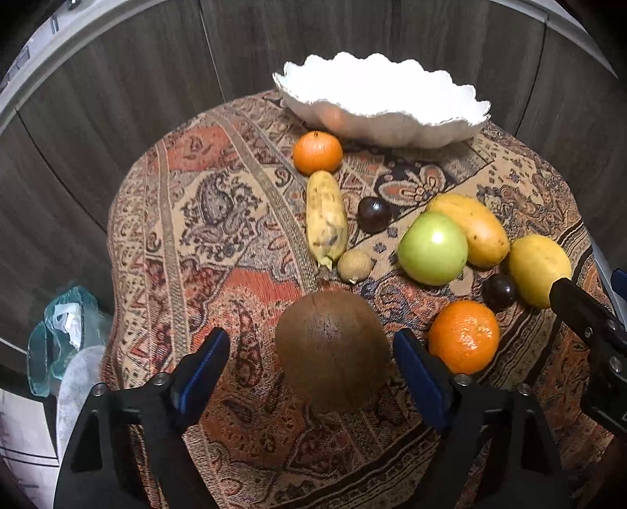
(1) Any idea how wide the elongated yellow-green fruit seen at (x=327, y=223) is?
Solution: 29 mm
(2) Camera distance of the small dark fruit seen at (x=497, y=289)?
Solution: The camera is 131 mm from the small dark fruit seen at (x=497, y=289).
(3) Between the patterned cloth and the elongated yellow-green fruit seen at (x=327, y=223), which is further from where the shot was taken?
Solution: The patterned cloth is the farther one.
